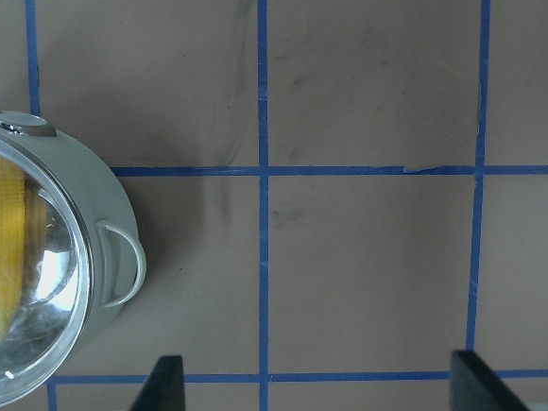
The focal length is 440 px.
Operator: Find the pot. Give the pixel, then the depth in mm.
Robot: <94, 201>, 377 mm
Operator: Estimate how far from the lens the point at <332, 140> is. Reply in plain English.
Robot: Looks like 469 mm.
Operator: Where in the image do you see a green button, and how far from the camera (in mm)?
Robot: I don't see any green button in this image.
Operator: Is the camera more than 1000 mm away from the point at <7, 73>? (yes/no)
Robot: no
